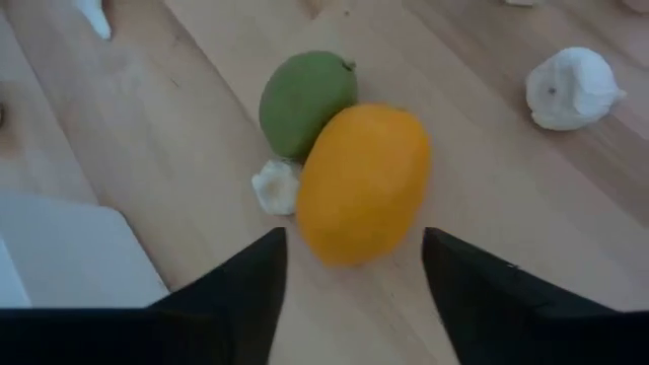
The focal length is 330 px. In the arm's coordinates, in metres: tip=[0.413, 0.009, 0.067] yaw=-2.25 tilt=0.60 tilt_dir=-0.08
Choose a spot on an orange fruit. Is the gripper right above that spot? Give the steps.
Orange fruit: at (362, 183)
Where the gripper would land: (379, 238)
Gap right in the picture: about -0.005 m
Gap up in the picture: about 0.023 m
Picture right, in the arm's axes = (cos(yaw), sin(yaw)) = (cos(-2.25), sin(-2.25)) = (-0.628, -0.778)
Picture up, in the arm's axes = (-sin(yaw), cos(yaw)) = (0.778, -0.628)
Move = gap right * picture right + gap up * picture up = -0.005 * (-0.628, -0.778) + 0.023 * (0.778, -0.628) = (0.021, -0.011) m
New position = tip + move = (0.413, 0.009) + (0.021, -0.011) = (0.434, -0.002) m
Distance to move = sqrt(0.021^2 + (-0.011)^2) = 0.024 m
Lined up (within 0.02 m)? 0.024 >= 0.02, so no
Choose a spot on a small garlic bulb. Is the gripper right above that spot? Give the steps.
Small garlic bulb: at (275, 188)
Where the gripper would land: (379, 238)
Gap right in the picture: about -0.063 m
Gap up in the picture: about 0.025 m
Picture right, in the arm's axes = (cos(yaw), sin(yaw)) = (cos(-2.25), sin(-2.25)) = (-0.628, -0.778)
Picture up, in the arm's axes = (-sin(yaw), cos(yaw)) = (0.778, -0.628)
Move = gap right * picture right + gap up * picture up = -0.063 * (-0.628, -0.778) + 0.025 * (0.778, -0.628) = (0.059, 0.033) m
New position = tip + move = (0.413, 0.009) + (0.059, 0.033) = (0.472, 0.042) m
Distance to move = sqrt(0.059^2 + 0.033^2) = 0.068 m
Lined up (within 0.02 m)? 0.068 >= 0.02, so no
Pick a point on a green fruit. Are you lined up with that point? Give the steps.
Green fruit: at (305, 97)
Where the gripper would land: (379, 238)
Gap right in the picture: about -0.037 m
Gap up in the picture: about 0.068 m
Picture right, in the arm's axes = (cos(yaw), sin(yaw)) = (cos(-2.25), sin(-2.25)) = (-0.628, -0.778)
Picture up, in the arm's axes = (-sin(yaw), cos(yaw)) = (0.778, -0.628)
Move = gap right * picture right + gap up * picture up = -0.037 * (-0.628, -0.778) + 0.068 * (0.778, -0.628) = (0.076, -0.014) m
New position = tip + move = (0.413, 0.009) + (0.076, -0.014) = (0.489, -0.005) m
Distance to move = sqrt(0.076^2 + (-0.014)^2) = 0.077 m
Lined up (within 0.02 m)? 0.077 >= 0.02, so no
